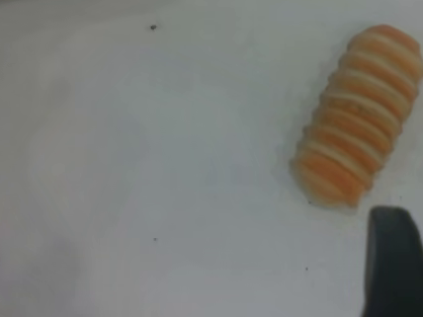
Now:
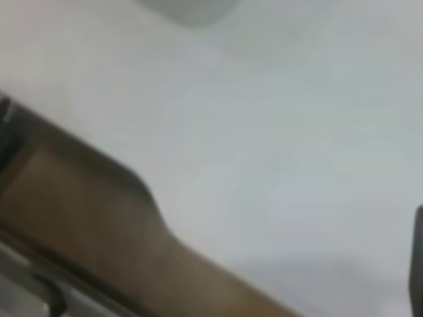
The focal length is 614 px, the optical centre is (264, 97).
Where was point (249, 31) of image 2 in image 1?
[191, 183]
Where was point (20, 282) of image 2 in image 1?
out of view
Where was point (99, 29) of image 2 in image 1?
[36, 212]
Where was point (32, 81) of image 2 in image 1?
out of view
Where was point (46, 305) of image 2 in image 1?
out of view
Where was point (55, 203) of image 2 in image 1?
out of view
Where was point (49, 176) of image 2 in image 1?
out of view
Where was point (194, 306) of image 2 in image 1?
out of view
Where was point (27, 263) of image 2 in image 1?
out of view
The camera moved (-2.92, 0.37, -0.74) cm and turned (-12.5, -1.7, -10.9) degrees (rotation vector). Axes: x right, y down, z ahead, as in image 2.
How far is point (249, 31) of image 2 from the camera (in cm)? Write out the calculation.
Same point in image 1: (191, 183)
Lens distortion: small
Without the rotation = (191, 183) rotated by (12.5, 1.7, 10.9) degrees = (208, 36)
Shift in x = 208 − 249 = -41 px
Pixels from centre = 208 − 264 = -56 px
Depth = (focal length × move right − pixels from centre × move ahead) ÷ shift = (614 × (-2.92) − (-56) × (-0.74)) ÷ (-41) = (-1792.88 − 41.44) ÷ (-41) = -1834.32 ÷ (-41) = 44.7 cm
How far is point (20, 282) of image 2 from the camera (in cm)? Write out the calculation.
Same point in image 1: out of view, so can't triangulate
Depth ≈ 70.2 cm
